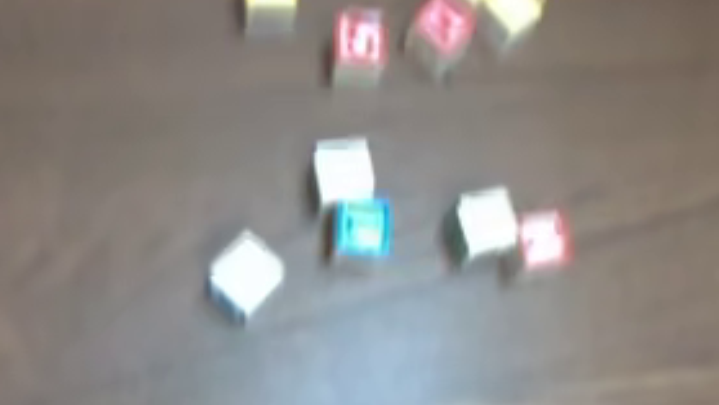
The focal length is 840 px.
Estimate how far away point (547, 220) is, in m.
0.500
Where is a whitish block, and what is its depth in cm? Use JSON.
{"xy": [485, 212], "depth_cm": 49.3}
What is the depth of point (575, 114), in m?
0.559
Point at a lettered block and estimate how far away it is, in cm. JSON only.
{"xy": [359, 27], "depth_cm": 50.0}
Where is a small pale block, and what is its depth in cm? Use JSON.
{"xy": [251, 272], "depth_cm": 45.0}
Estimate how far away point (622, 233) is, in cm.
54.7
